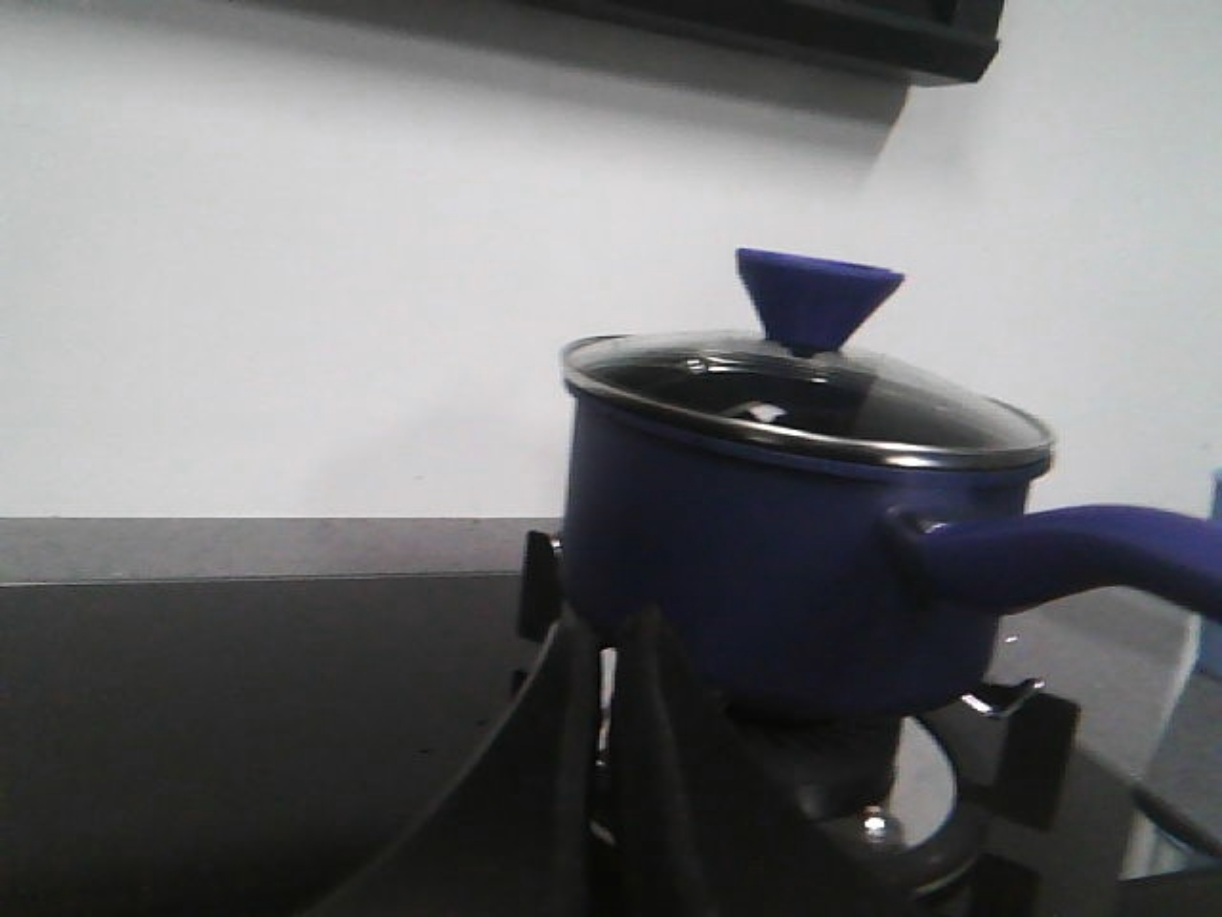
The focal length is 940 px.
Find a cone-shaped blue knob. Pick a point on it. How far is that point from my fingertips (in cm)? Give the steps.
Where the fingertips would meet: at (608, 688), depth ≈ 11.6 cm
Cone-shaped blue knob: at (820, 298), depth ≈ 32.0 cm
Forward = object depth - fingertip depth = 32.0 - 11.6 = 20.4 cm
Right of the fingertips ≈ 7.1 cm
Down from the fingertips ≈ -7.4 cm
Straight-line distance = √(forward² + right² + down²) = √(20.4² + 7.1² + (-7.4)²) = 22.8 cm
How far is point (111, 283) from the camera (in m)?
0.49
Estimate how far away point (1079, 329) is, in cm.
70.9
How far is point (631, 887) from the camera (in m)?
0.09
